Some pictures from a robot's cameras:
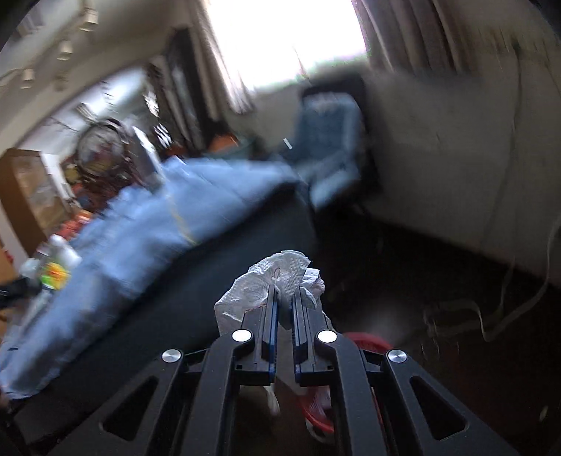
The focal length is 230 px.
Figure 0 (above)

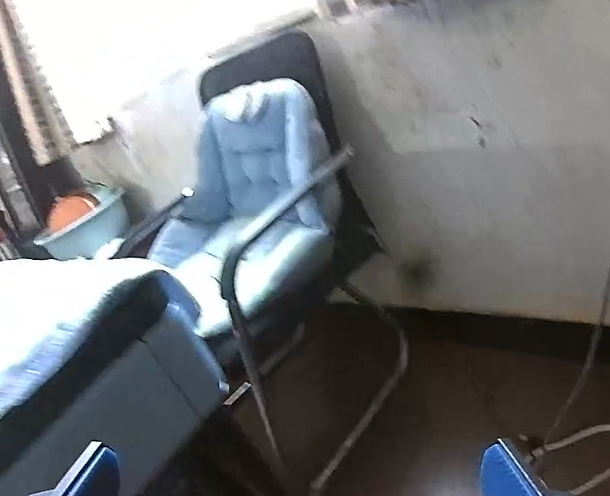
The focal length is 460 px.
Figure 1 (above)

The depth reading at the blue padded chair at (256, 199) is 112 centimeters.
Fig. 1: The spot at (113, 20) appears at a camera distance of 126 centimeters.
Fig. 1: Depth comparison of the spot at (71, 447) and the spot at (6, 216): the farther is the spot at (6, 216).
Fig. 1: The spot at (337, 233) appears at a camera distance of 96 centimeters.
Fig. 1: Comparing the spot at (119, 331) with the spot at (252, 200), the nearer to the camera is the spot at (119, 331).
